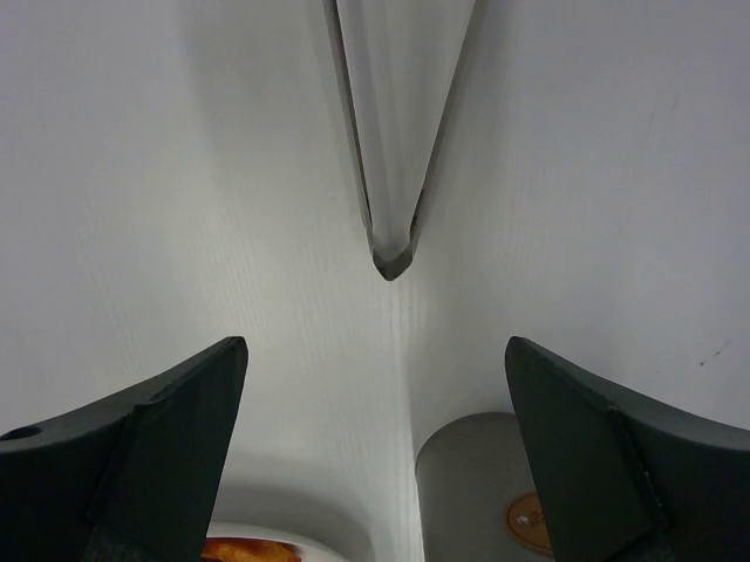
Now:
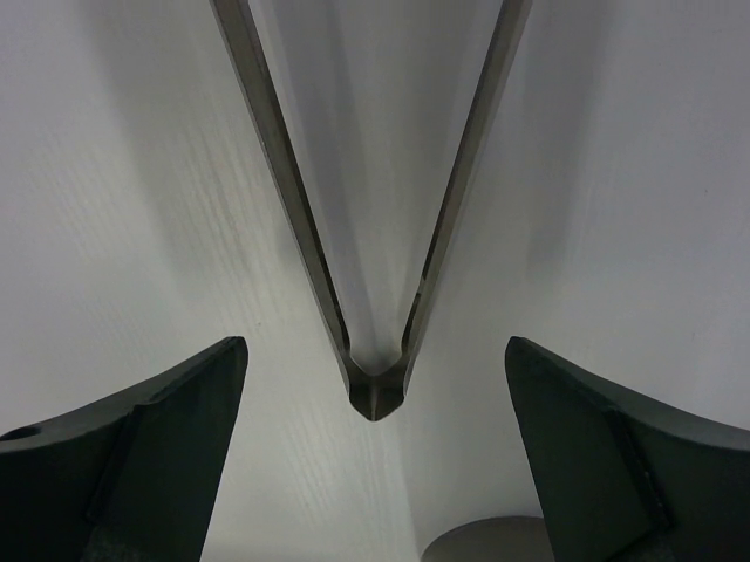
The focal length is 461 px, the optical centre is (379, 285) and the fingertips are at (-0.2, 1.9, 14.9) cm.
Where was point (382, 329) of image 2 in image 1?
[396, 217]
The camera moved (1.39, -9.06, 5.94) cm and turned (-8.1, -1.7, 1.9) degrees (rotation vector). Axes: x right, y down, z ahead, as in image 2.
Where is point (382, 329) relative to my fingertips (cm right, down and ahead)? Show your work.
Match in image 1: (396, 217)
Lens distortion: small
With the camera's turn undone = (396, 217) rotated by (8.1, 1.7, -1.9) degrees = (407, 148)
Disparity in y = 148 - 329 = -181 px
Pixels from centre = 148 - 285 = -137 px
Depth = (focal length * move down - pixels from centre * move ahead) / disparity = (461 * (-9.06) - (-137) * 5.94) / (-181) = (-4176.66 - (-813.78)) / (-181) = -3362.88 / (-181) = 18.6 cm
Right of the camera = (x - centre x) * depth / focal length = (382 - 379) * 18.6 / 461 = 0.1 cm
Down from the camera = (y - centre y) * depth / focal length = (329 - 285) * 18.6 / 461 = 1.8 cm
Offset = (right, down, depth) - fingertips = (0.1, 1.8, 18.6) - (-0.2, 1.9, 14.9) = (0.3, -0.1, 3.7) cm
Between the fingers? no
